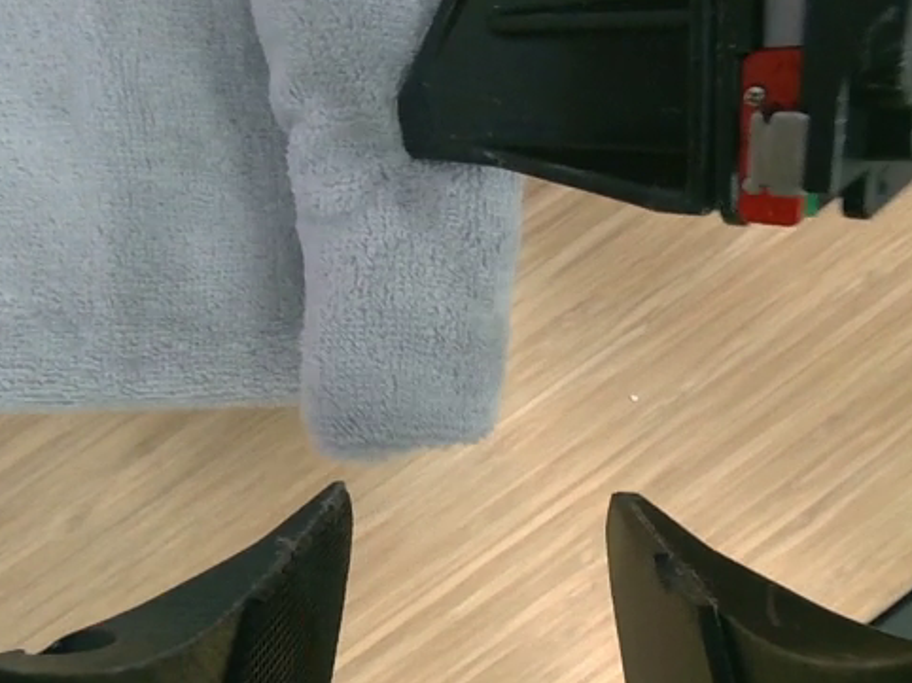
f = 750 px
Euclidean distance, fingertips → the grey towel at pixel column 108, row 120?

131 mm

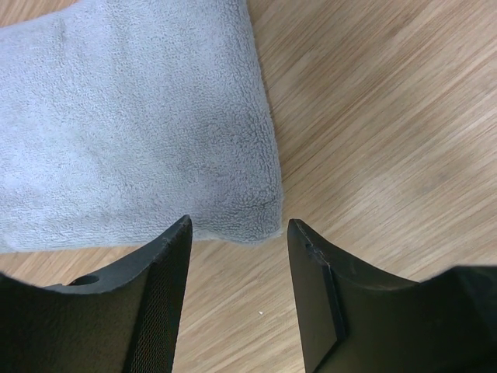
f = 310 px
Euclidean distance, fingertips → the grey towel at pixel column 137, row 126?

79 mm

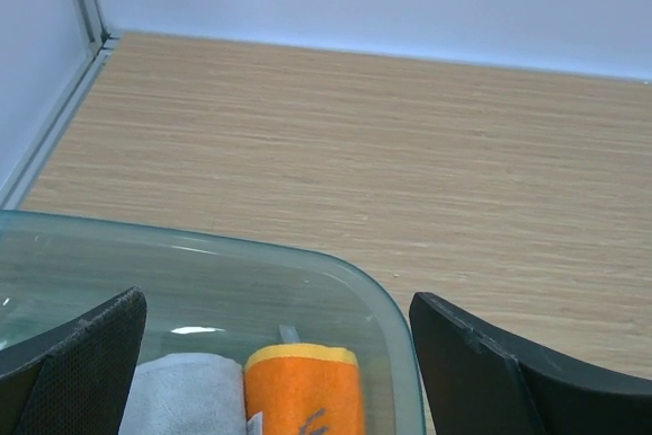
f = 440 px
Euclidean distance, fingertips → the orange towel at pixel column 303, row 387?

136 mm

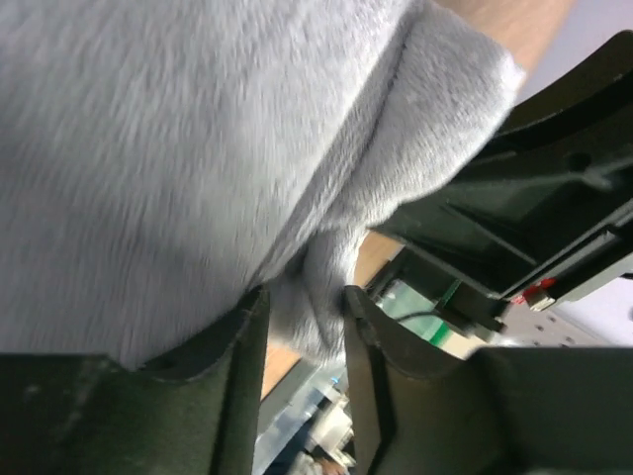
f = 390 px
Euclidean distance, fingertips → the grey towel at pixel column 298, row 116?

66 mm

